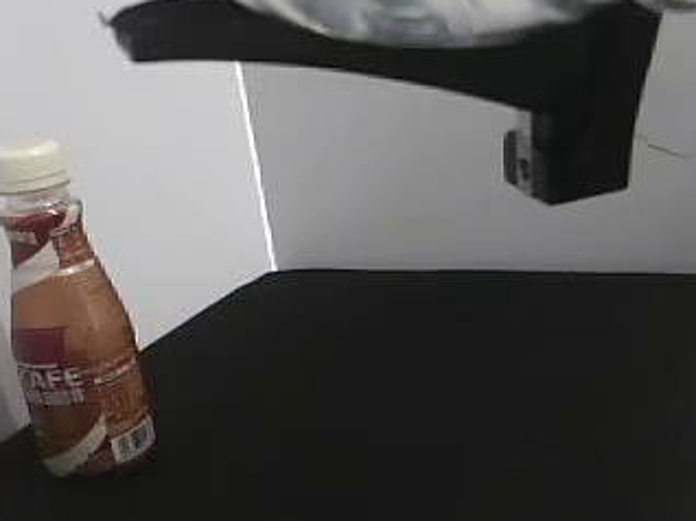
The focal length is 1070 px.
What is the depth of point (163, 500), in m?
0.49
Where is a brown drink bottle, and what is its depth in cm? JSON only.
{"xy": [73, 333], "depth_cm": 50.3}
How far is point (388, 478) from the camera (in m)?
0.49
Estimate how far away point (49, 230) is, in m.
0.50
